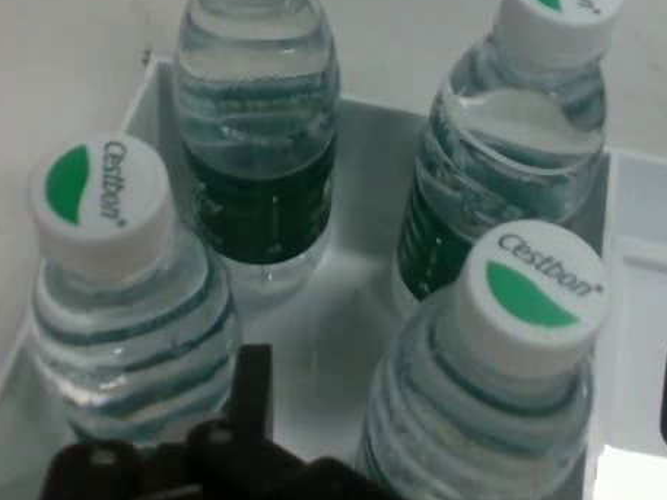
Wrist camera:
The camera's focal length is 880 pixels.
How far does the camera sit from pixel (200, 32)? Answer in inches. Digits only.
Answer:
11.1
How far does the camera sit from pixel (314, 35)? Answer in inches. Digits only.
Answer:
11.3
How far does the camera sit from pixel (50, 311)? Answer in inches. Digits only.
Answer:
8.8
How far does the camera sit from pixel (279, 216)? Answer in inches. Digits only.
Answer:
13.5
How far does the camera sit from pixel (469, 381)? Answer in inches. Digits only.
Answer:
8.3
